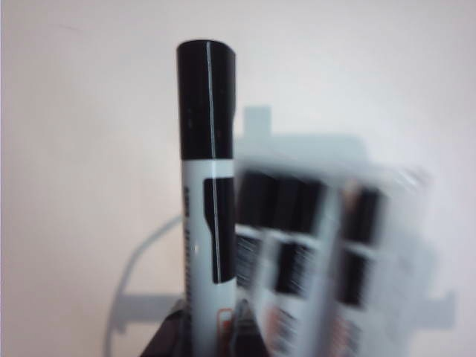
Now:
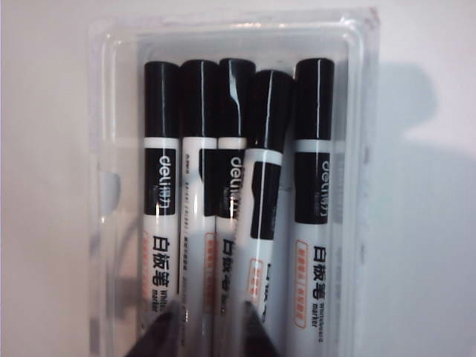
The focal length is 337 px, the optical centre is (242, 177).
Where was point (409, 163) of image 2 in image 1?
[427, 269]
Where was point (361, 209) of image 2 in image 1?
[392, 301]
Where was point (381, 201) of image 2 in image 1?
[405, 295]
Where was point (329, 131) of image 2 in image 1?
[376, 241]
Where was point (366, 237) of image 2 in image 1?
[392, 324]
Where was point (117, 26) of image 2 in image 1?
hidden
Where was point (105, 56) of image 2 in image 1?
hidden
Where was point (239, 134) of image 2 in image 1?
[309, 234]
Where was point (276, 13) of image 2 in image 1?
[338, 143]
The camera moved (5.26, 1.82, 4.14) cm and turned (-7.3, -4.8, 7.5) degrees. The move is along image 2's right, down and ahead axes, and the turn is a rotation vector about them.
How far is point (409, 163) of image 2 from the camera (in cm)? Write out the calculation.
Same point in image 1: (427, 269)
Lens distortion: small
Corrected for the turn = (427, 269) rotated by (7.3, 4.8, -7.5) degrees = (469, 201)
Parallax in x = 469 - 409 = 60 px
Pixels from centre = 469 - 242 = 227 px
Depth = (focal length * move right - pixels from centre * move ahead) / parallax = (337 * 5.26 - 227 * 4.14) / 60 = (1772.62 - 939.78) / 60 = 832.84 / 60 = 13.9 cm
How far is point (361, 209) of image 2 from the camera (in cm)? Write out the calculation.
Same point in image 1: (392, 301)
Lens distortion: small
Corrected for the turn = (392, 301) rotated by (7.3, 4.8, -7.5) degrees = (434, 236)
Parallax in x = 434 - 361 = 73 px
Pixels from centre = 434 - 242 = 192 px
Depth = (focal length * move right - pixels from centre * move ahead) / parallax = (337 * 5.26 - 192 * 4.14) / 73 = (1772.62 - 794.88) / 73 = 977.74 / 73 = 13.4 cm
